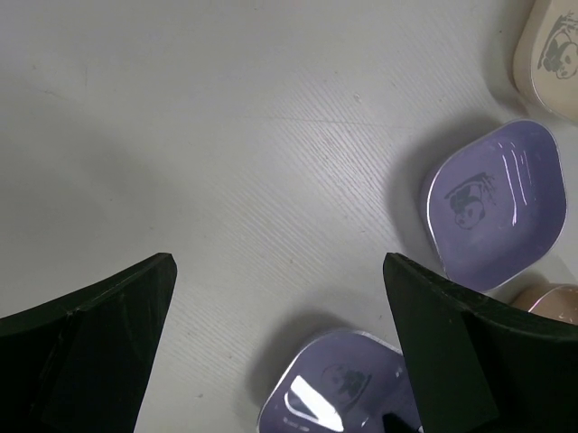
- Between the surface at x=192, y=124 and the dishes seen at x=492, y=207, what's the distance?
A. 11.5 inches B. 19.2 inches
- A
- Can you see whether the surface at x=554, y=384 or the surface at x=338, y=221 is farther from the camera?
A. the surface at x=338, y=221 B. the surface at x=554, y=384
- A
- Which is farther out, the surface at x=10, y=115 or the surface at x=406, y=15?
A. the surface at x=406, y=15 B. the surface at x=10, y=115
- A
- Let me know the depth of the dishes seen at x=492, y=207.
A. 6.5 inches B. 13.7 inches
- B
